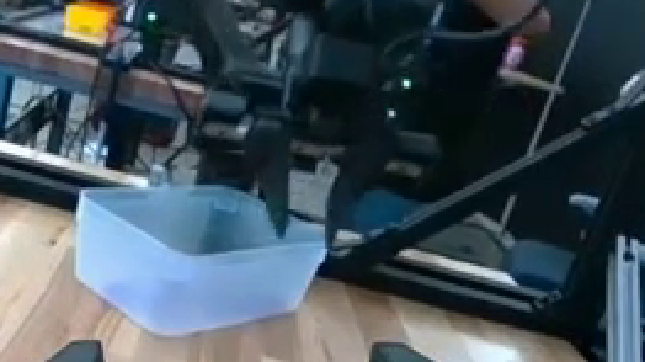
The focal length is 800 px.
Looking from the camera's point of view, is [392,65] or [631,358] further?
[631,358]

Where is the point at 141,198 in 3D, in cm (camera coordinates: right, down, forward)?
(-15.1, 1.4, 65.4)

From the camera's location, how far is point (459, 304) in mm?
805

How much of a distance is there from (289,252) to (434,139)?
0.135 metres

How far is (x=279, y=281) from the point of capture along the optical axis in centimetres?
63.0

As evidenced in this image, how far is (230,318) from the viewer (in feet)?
1.972

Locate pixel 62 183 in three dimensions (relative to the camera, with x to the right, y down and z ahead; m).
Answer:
(-0.254, 0.001, 0.756)

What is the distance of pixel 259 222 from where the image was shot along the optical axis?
722 millimetres

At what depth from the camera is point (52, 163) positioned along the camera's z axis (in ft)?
2.714

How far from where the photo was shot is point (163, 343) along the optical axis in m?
0.541

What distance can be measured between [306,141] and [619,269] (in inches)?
13.87

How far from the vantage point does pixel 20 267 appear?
0.583m

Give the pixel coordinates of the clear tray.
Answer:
(193, 257)

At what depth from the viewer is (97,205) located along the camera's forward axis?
0.572 meters

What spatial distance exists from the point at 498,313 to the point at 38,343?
481mm

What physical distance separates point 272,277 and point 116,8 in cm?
192.4

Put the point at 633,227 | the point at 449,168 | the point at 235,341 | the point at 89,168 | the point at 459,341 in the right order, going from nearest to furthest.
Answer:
the point at 235,341 < the point at 449,168 < the point at 459,341 < the point at 633,227 < the point at 89,168

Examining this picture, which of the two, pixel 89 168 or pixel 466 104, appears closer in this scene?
pixel 466 104
